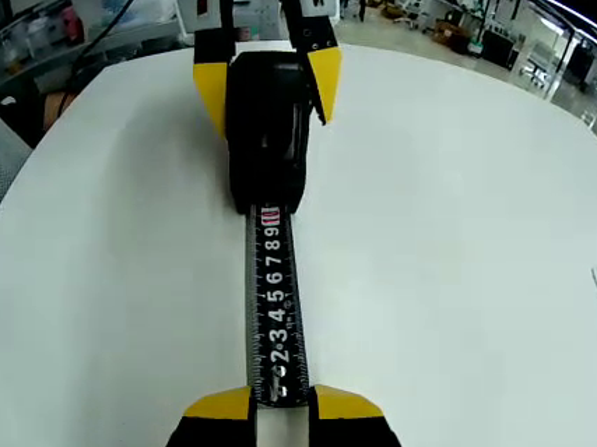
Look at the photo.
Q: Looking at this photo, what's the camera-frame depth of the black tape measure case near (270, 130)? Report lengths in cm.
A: The black tape measure case near (270, 130) sits about 14.5 cm away.
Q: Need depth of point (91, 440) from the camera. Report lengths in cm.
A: The camera is 8.9 cm from point (91, 440).
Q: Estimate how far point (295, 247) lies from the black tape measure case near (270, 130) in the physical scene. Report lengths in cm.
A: 6.8 cm
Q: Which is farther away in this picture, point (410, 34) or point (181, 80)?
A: Point (410, 34) is more distant.
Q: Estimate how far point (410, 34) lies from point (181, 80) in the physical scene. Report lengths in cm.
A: Close to 458.6 cm.
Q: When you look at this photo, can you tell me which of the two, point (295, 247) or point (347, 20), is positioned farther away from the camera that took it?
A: Looks like point (347, 20).
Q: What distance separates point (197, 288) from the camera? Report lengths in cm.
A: Close to 15.0 cm.
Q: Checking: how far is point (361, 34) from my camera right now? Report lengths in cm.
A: 309.3 cm from the camera.
